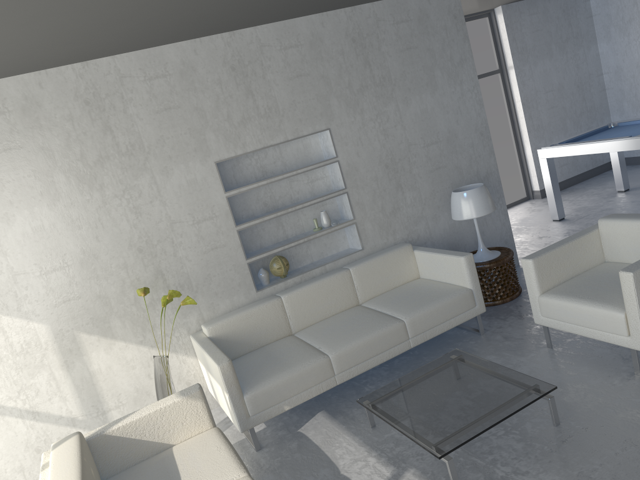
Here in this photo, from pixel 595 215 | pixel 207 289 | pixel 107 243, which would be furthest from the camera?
pixel 595 215

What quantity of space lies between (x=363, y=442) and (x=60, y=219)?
2290 millimetres

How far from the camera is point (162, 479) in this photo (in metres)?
2.53

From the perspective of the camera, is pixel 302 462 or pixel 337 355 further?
pixel 337 355

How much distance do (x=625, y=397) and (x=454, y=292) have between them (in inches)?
50.2

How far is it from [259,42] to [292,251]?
5.17 feet

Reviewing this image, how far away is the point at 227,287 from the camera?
13.0 ft

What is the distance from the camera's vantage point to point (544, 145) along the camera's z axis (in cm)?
729

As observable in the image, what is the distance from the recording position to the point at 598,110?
7662 millimetres

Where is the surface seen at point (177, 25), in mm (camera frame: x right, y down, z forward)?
(-845, -1270, 3278)

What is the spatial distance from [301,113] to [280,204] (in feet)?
2.33

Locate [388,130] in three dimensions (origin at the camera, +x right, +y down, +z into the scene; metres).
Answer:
(0.55, -0.88, 4.43)

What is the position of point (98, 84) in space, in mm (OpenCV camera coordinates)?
(-1413, -991, 3535)

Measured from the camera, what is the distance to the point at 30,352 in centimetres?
347

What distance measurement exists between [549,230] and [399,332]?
3037 mm

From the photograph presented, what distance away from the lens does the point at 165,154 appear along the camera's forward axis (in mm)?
3733

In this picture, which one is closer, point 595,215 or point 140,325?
point 140,325

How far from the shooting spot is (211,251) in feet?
12.8

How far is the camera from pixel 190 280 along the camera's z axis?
3.86 m

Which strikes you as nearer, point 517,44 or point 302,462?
point 302,462

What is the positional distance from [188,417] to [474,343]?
200cm

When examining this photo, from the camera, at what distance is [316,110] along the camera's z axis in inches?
164

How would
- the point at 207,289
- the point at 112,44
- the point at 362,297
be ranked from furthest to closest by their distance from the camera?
the point at 362,297, the point at 207,289, the point at 112,44
